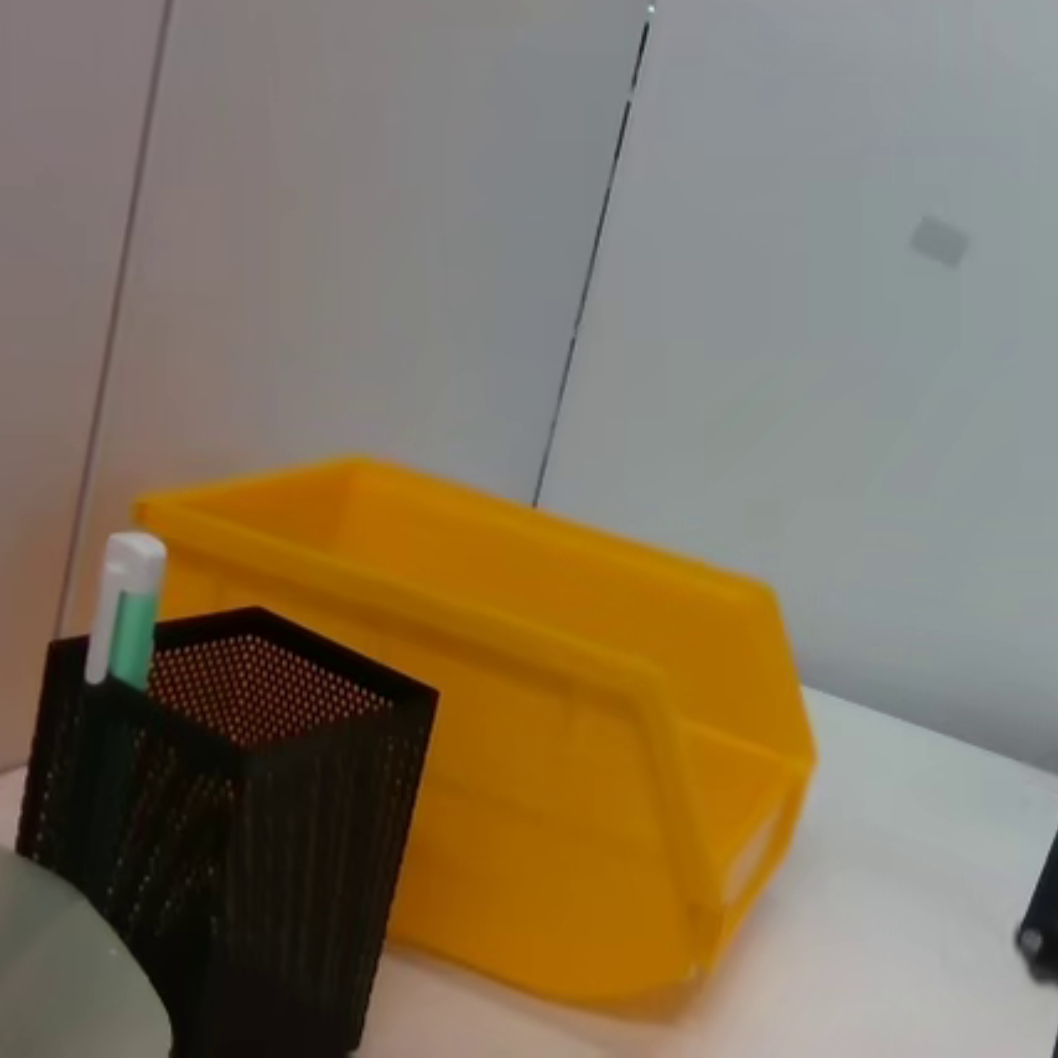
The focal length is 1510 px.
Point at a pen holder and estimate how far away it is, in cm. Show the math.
Location: (221, 863)
Edge pixels: (31, 766), (403, 850)
Size in pixels = sqrt((403 - 31)^2 + (850 - 766)^2) = 381 px
True size: about 9.7 cm
Distance from the camera = focal length * true size / size in pixels = 1510 * 9.7 / 381 = 38.4 cm
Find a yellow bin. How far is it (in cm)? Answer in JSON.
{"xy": [533, 737], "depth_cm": 45.6}
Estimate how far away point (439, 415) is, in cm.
77.6
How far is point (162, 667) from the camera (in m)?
0.414
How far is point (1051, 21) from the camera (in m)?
0.817
